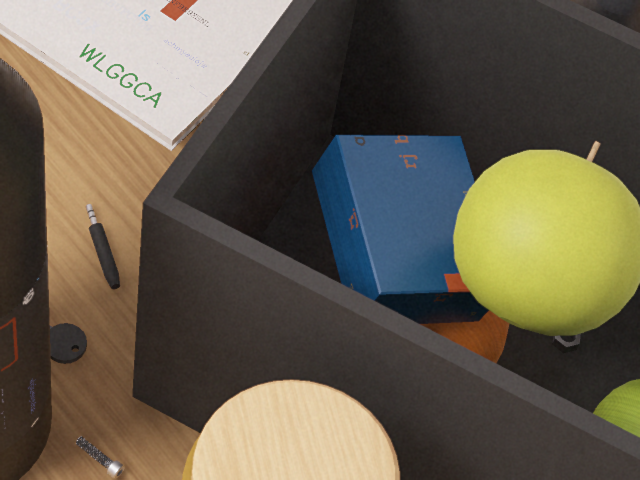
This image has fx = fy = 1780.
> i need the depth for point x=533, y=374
899 millimetres.
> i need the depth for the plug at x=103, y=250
904 millimetres.
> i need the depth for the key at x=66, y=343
877 millimetres.
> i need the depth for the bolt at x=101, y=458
844 millimetres.
